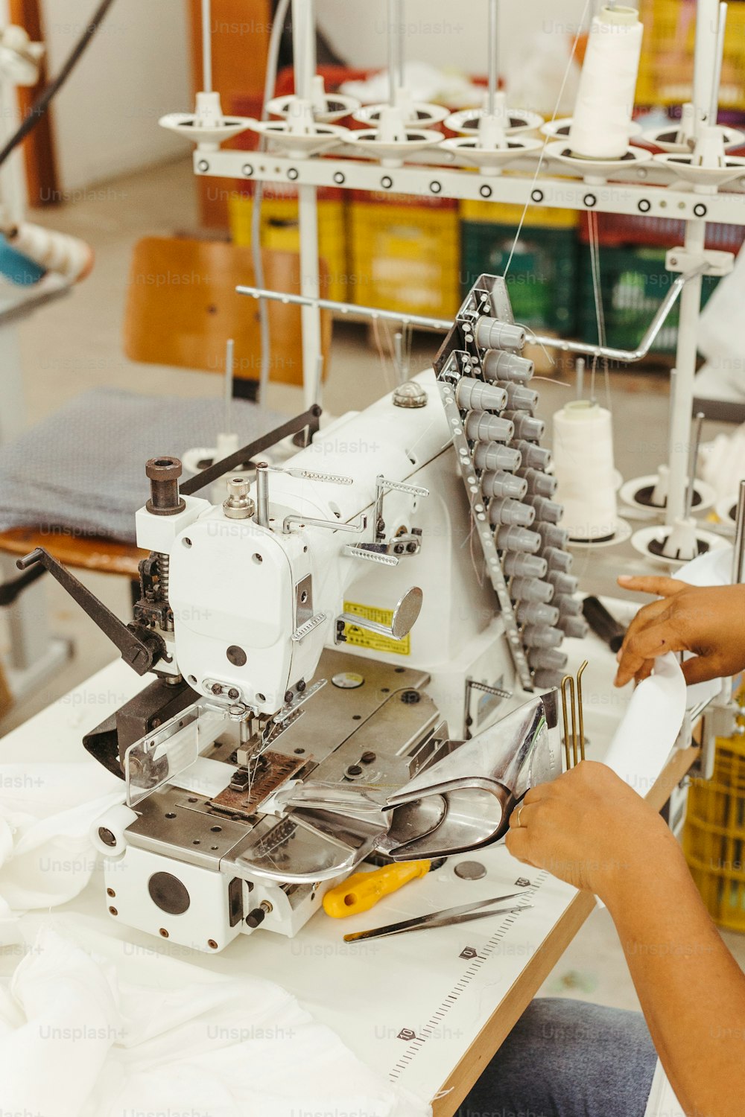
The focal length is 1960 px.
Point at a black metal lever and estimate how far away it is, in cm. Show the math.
Position in the image: (103, 616)
Edge pixels: (30, 553), (156, 661)
Size in the image = sqrt((156 - 30)**2 + (661 - 553)**2) = 166 px
Real size ~ 12.9 cm
Depth = focal length * real size / size in the image = 1960 * 12.9 / 166 = 152.3 cm
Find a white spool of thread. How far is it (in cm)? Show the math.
Position in the image: (585, 471)
Edge pixels: (579, 400), (591, 538)
Size in the image = sqrt((591 - 579)**2 + (538 - 400)**2) = 139 px
Real size ~ 13.8 cm
Depth = focal length * real size / size in the image = 1960 * 13.8 / 139 = 194.6 cm
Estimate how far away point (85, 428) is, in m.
2.446
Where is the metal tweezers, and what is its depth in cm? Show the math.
Position in the image: (440, 918)
Edge pixels: (344, 938), (530, 905)
Size in the image = sqrt((530 - 344)**2 + (938 - 905)**2) = 189 px
Real size ~ 15.1 cm
Depth = focal length * real size / size in the image = 1960 * 15.1 / 189 = 156.6 cm
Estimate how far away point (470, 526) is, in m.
1.721
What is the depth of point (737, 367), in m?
3.441
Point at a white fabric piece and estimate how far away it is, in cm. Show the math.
Position in the image: (649, 726)
Edge pixels: (629, 785), (673, 656)
Size in the image = sqrt((673 - 629)**2 + (785 - 656)**2) = 136 px
Real size ~ 11.3 cm
Depth = focal length * real size / size in the image = 1960 * 11.3 / 136 = 162.9 cm
